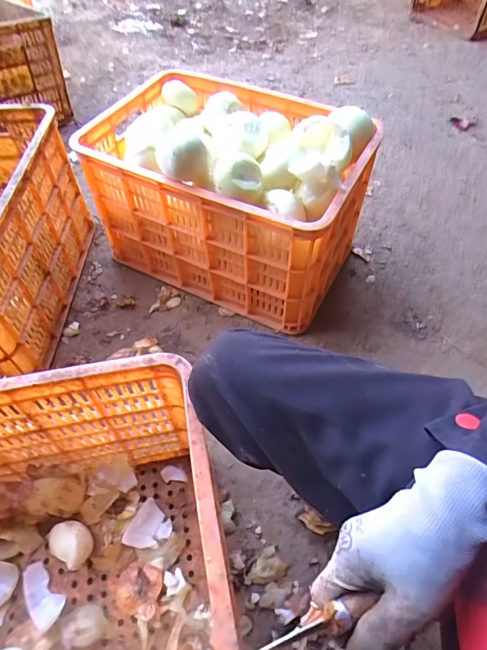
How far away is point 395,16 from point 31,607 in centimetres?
192.9

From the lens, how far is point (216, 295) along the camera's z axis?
929 millimetres

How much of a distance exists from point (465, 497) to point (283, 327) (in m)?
0.64

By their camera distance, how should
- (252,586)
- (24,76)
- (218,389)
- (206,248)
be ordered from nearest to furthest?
1. (218,389)
2. (252,586)
3. (206,248)
4. (24,76)

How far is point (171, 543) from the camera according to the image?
64.6cm

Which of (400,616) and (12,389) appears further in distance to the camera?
(12,389)

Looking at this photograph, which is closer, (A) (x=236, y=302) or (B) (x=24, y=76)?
(A) (x=236, y=302)

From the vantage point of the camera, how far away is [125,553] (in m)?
0.63

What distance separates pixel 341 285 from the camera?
997mm

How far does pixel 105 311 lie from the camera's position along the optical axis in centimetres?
94.1

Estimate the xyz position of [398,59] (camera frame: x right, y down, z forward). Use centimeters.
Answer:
(52.9, -90.3, 144.7)

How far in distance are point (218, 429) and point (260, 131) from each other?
548 mm

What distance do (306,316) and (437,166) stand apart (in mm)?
711

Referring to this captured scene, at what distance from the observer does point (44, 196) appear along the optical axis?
82.1 centimetres

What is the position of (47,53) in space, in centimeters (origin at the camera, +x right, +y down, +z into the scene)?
(-55.7, -77.0, 120.7)

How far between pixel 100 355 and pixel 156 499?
325 millimetres

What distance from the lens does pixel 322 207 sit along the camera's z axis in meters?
0.73

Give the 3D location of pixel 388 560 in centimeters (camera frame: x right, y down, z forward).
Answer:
(8.8, 14.3, 25.8)

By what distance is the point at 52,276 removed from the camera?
33.99 inches

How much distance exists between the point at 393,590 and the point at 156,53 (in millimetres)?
1944

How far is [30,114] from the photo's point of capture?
0.86 metres

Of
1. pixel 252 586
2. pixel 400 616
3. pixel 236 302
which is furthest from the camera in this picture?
pixel 236 302
